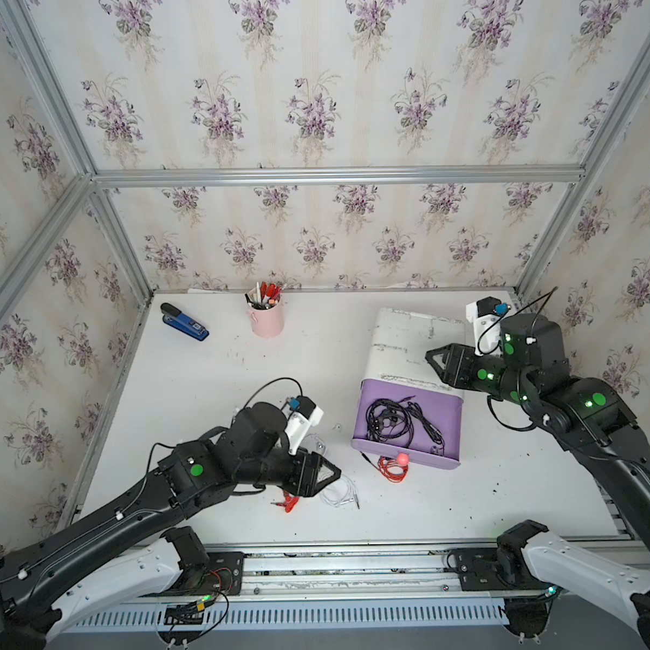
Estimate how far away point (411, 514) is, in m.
0.820
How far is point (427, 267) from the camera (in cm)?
122.0
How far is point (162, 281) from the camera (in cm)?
123.8
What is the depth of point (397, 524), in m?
0.806
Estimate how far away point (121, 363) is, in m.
1.119
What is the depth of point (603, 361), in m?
0.941
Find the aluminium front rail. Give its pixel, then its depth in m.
(275, 570), 0.763 m
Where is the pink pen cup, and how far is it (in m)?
(265, 324), 1.123 m
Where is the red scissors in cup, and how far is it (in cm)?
(271, 291), 106.2 cm
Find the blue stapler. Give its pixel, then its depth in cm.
(173, 317), 111.8 cm
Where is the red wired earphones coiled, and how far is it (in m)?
(395, 469), 0.880 m
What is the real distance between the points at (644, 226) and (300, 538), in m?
0.960
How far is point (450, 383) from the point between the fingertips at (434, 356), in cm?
10.9
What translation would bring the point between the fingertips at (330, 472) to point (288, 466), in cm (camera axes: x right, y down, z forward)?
-6.6, -3.9, -8.1
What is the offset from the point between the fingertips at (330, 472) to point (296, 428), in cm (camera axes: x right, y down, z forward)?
-5.6, -8.7, -4.3
